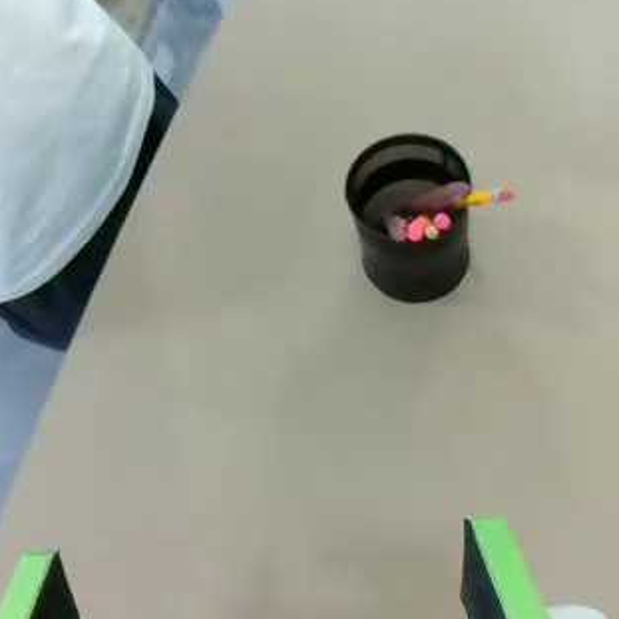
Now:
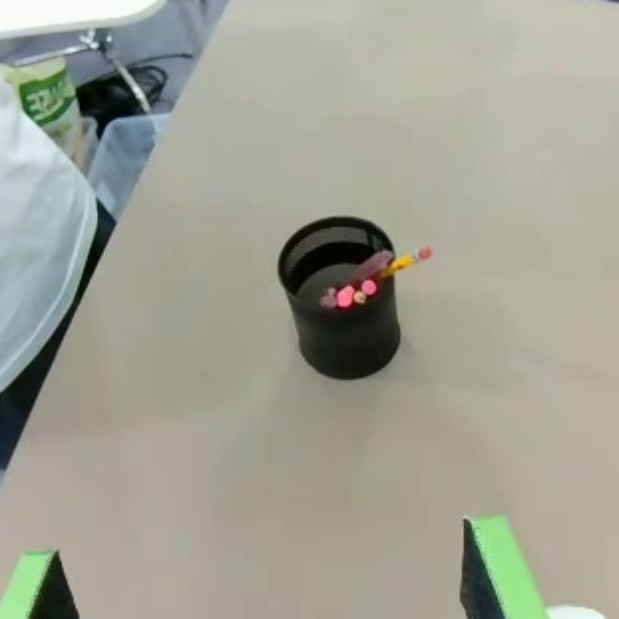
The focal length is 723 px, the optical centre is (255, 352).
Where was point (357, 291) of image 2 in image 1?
[429, 224]
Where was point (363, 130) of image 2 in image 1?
[440, 27]
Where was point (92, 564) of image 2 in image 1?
[140, 477]
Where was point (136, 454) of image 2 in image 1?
[188, 365]
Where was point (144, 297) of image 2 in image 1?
[202, 196]
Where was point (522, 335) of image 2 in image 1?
[594, 269]
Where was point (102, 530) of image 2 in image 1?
[151, 442]
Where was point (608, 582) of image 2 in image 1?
out of view
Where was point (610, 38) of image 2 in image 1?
out of view
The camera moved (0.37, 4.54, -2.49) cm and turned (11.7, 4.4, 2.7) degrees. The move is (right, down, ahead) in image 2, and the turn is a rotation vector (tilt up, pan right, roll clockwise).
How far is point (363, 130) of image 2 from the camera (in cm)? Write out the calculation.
Match in image 1: (440, 27)
Lens distortion: too large to triangulate
Depth by eye ≈ 69.8 cm
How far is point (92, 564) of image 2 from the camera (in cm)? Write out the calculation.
Match in image 1: (140, 477)
Lens distortion: too large to triangulate
Depth by eye ≈ 52.8 cm
